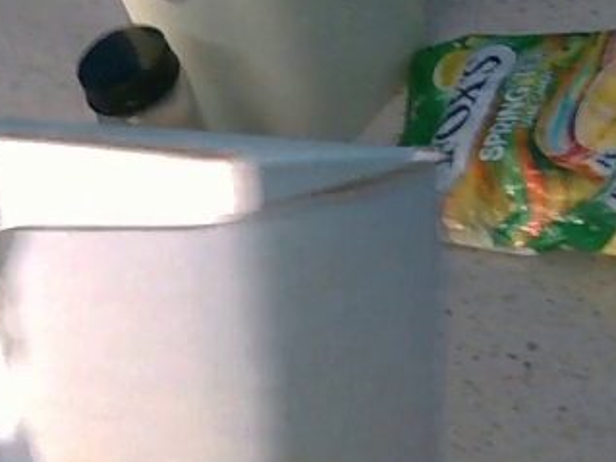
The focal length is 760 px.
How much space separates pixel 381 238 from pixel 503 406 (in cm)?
24.3

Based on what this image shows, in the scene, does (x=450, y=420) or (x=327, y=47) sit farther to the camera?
(x=327, y=47)

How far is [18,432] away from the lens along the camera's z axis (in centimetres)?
22.1

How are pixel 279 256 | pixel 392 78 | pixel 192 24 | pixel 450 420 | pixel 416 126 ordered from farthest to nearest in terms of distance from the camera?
pixel 392 78 > pixel 416 126 > pixel 192 24 > pixel 450 420 > pixel 279 256

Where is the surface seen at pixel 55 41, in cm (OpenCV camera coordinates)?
(-18.0, -13.4, 53.4)

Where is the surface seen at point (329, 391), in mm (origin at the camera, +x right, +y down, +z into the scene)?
(2, 16, 77)

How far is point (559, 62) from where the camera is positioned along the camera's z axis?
363 millimetres

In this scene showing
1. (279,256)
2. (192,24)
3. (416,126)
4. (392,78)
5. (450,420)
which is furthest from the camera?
(392,78)

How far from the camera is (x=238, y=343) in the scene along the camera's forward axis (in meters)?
0.072

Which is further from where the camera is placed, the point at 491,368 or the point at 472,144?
the point at 472,144

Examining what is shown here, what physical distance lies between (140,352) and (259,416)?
0.047 ft

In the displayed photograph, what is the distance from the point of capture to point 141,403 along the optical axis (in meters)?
0.078

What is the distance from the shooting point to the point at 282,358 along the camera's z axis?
0.240 feet

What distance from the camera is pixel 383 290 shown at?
8.2 cm

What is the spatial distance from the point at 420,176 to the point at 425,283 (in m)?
0.012

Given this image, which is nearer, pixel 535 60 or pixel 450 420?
pixel 450 420

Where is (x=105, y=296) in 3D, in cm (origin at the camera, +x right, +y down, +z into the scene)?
(-2.1, 0.7, 7.7)

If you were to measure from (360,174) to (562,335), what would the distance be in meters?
0.265

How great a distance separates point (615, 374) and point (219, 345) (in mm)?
267

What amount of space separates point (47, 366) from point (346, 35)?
1.007ft

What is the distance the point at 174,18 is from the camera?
0.357 meters

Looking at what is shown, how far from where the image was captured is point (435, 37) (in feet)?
1.471

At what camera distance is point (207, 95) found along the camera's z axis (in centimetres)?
38.8
